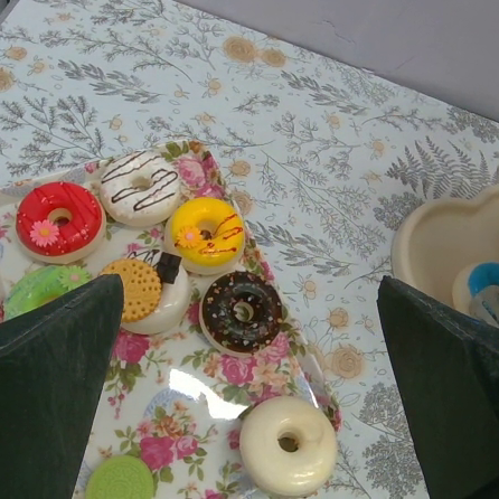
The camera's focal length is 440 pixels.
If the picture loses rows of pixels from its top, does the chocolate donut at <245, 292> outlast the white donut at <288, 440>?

no

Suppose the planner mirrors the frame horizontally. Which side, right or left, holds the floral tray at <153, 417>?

right

